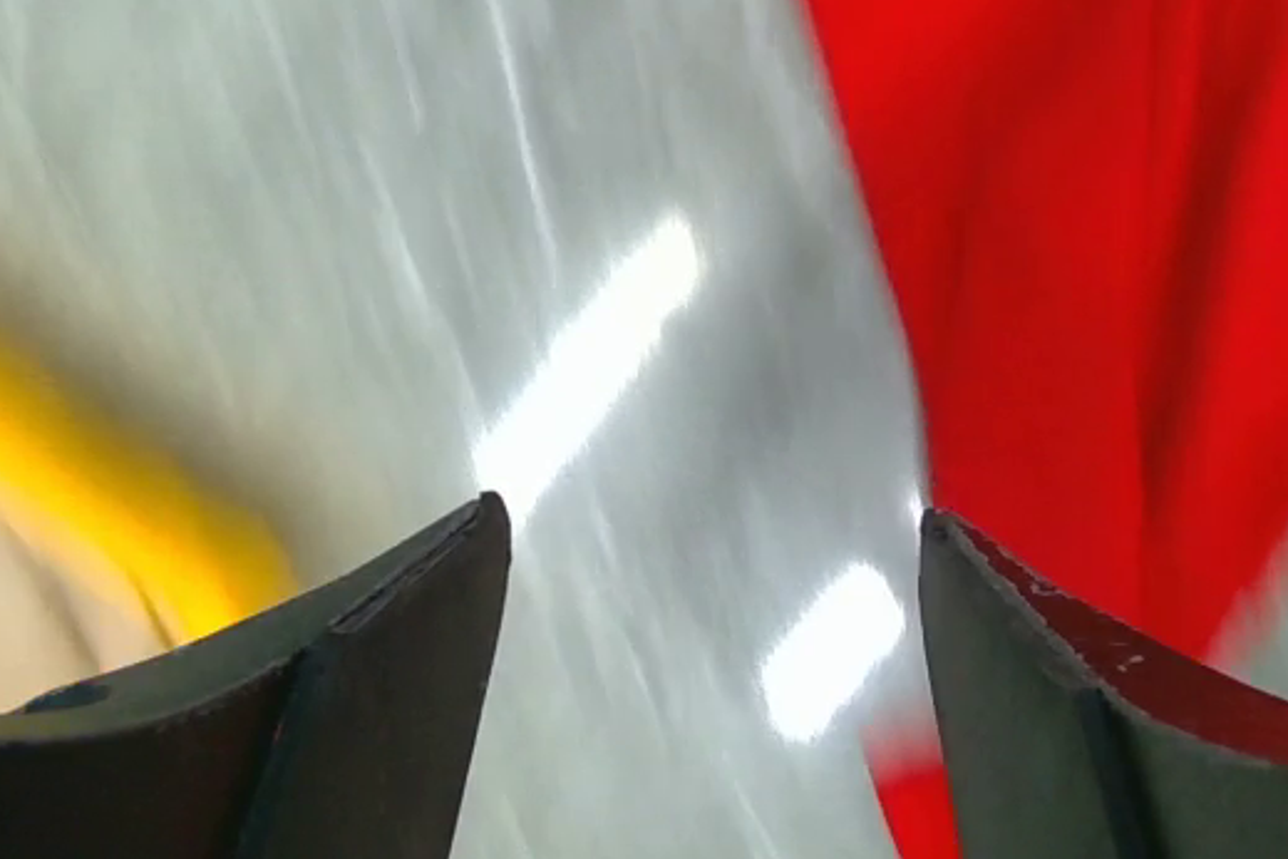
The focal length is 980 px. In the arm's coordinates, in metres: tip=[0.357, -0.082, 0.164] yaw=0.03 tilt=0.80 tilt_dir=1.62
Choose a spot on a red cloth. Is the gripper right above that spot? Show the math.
Red cloth: pixel (1182, 73)
Spot straight below the gripper: (749, 431)
Error right in the picture ≈ 0.123 m
Error up in the picture ≈ 0.105 m
Picture right, in the arm's axes = (cos(yaw), sin(yaw)) = (cos(0.03), sin(0.03)) = (1.000, 0.030)
Picture up, in the arm's axes = (-sin(yaw), cos(yaw)) = (-0.030, 1.000)
Move = error right × picture right + error up × picture up = 0.123 × (1.000, 0.030) + 0.105 × (-0.030, 1.000) = (0.120, 0.109) m
Goal = tip + move = (0.357, -0.082) + (0.120, 0.109) = (0.477, 0.027) m
Length of the move = √(0.120² + 0.109²) = 0.162 m
Lined up (within 0.02 m)? 0.162 ≥ 0.02, so no
